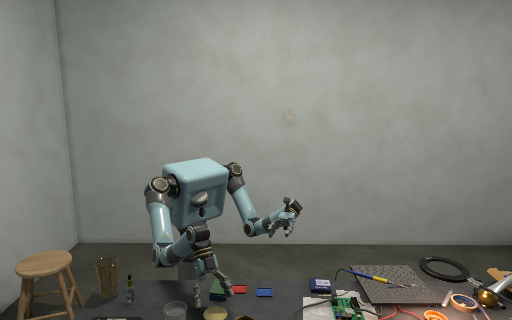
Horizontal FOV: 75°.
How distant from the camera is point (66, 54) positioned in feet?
9.31

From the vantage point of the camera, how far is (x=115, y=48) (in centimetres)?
283.8

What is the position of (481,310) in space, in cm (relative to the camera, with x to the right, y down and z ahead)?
(78.5, 52.4, 115.5)

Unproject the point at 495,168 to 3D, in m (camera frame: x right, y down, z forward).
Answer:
(2.287, 0.081, 3.168)

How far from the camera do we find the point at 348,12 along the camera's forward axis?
2831mm

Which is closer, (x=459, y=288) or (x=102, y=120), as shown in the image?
(x=459, y=288)

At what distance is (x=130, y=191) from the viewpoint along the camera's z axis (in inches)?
122.47

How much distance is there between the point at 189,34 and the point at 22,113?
4.610 feet

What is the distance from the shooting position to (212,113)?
297.9 cm

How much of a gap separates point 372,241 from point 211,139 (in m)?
1.87

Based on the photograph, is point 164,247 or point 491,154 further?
point 491,154

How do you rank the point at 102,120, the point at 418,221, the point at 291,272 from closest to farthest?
the point at 291,272, the point at 102,120, the point at 418,221

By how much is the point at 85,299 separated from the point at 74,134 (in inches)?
56.46

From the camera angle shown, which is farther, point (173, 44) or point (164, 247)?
point (173, 44)

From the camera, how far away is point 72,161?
303.4 cm

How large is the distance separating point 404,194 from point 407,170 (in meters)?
0.24

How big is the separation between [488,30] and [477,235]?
1938 mm

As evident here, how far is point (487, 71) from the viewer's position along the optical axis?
9.746ft

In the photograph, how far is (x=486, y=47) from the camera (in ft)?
9.60

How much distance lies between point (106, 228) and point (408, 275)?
2765 mm

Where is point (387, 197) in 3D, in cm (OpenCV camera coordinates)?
(126.8, 36.2, 319.8)

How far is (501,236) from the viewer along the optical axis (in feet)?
10.90

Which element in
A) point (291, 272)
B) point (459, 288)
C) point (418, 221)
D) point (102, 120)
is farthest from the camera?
point (418, 221)
